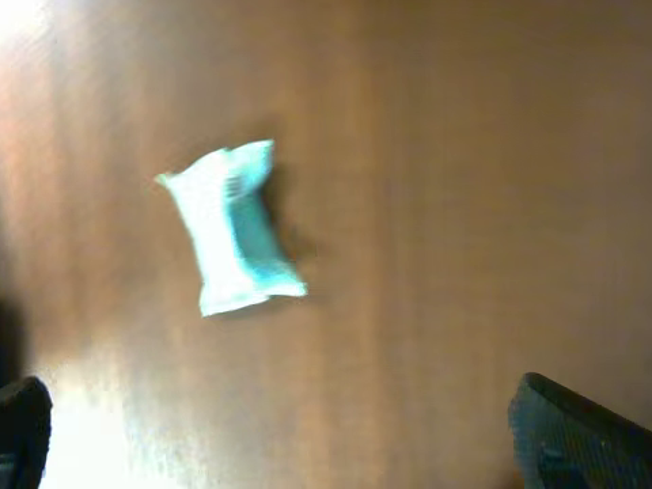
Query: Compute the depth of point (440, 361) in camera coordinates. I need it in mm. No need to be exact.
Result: 386 millimeters
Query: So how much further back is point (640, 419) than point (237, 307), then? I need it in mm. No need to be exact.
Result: 55 millimeters
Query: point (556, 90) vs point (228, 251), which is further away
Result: point (556, 90)
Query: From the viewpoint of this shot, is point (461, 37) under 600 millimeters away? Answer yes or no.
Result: yes
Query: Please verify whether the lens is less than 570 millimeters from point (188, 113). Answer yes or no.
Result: yes
